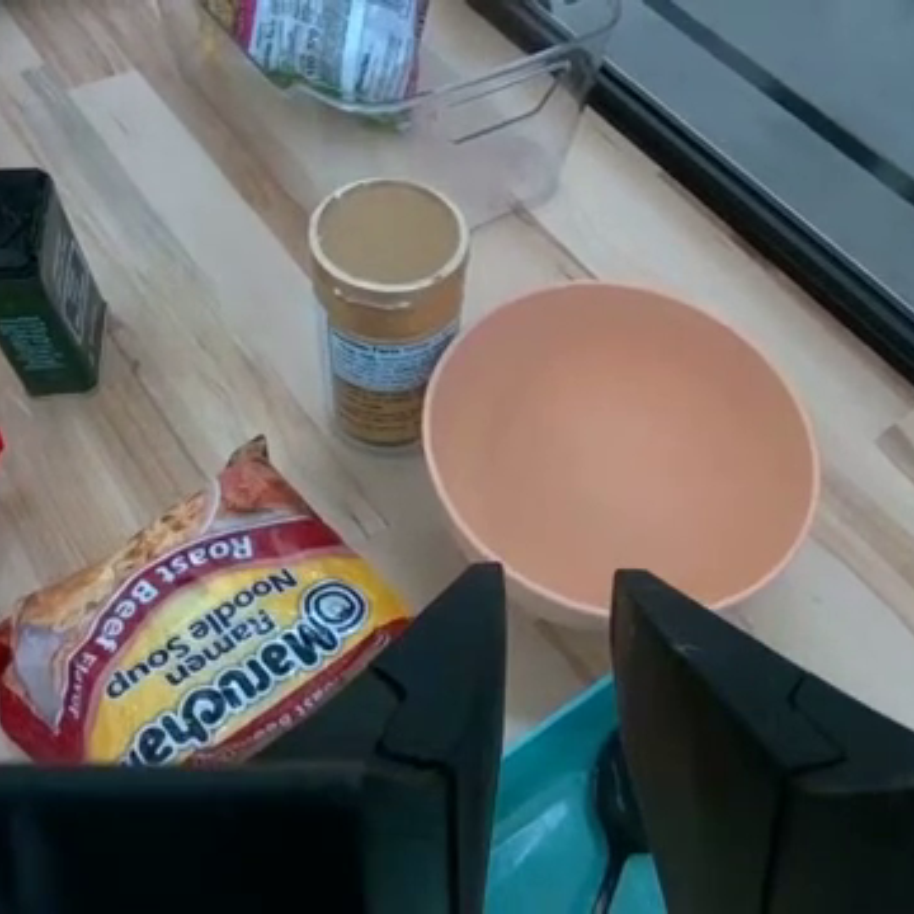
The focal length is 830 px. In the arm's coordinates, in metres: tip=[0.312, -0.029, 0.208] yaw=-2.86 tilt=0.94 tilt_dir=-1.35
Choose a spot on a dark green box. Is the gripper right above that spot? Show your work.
Dark green box: at (19, 265)
Going straight down, the gripper lands at: (462, 852)
Offset right in the image ≈ -0.178 m
Offset up in the image ≈ 0.188 m
Image right, in the arm's axes = (cos(yaw), sin(yaw)) = (cos(-2.86), sin(-2.86)) = (-0.961, -0.278)
Image up, in the arm's axes = (-sin(yaw), cos(yaw)) = (0.278, -0.961)
Move = offset right · image right + offset up · image up = -0.178 · (-0.961, -0.278) + 0.188 · (0.278, -0.961) = (0.223, -0.131) m
New position = tip + move = (0.312, -0.029) + (0.223, -0.131) = (0.535, -0.160) m
Distance to move = √(0.223² + (-0.131)²) = 0.259 m
Lined up (within 0.02 m)? 0.259 ≥ 0.02, so no
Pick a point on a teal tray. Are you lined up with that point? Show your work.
Teal tray: at (549, 854)
Going straight down, the gripper lands at: (462, 852)
Offset right in the image ≈ 0.030 m
Offset up in the image ≈ -0.001 m
Image right, in the arm's axes = (cos(yaw), sin(yaw)) = (cos(-2.86), sin(-2.86)) = (-0.961, -0.278)
Image up, in the arm's axes = (-sin(yaw), cos(yaw)) = (0.278, -0.961)
Move = offset right · image right + offset up · image up = 0.030 · (-0.961, -0.278) + (-0.001) · (0.278, -0.961) = (-0.029, -0.007) m
New position = tip + move = (0.312, -0.029) + (-0.029, -0.007) = (0.283, -0.036) m
Distance to move = √((-0.029)² + (-0.007)²) = 0.030 m
Lined up (within 0.02 m)? 0.030 ≥ 0.02, so no
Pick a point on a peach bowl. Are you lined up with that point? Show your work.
Peach bowl: at (618, 432)
Going straight down, the gripper lands at: (462, 852)
Offset right in the image ≈ 0.066 m
Offset up in the image ≈ 0.169 m
Image right, in the arm's axes = (cos(yaw), sin(yaw)) = (cos(-2.86), sin(-2.86)) = (-0.961, -0.278)
Image up, in the arm's axes = (-sin(yaw), cos(yaw)) = (0.278, -0.961)
Move = offset right · image right + offset up · image up = 0.066 · (-0.961, -0.278) + 0.169 · (0.278, -0.961) = (-0.016, -0.181) m
New position = tip + move = (0.312, -0.029) + (-0.016, -0.181) = (0.296, -0.210) m
Distance to move = √((-0.016)² + (-0.181)²) = 0.182 m
Lined up (within 0.02 m)? 0.182 ≥ 0.02, so no
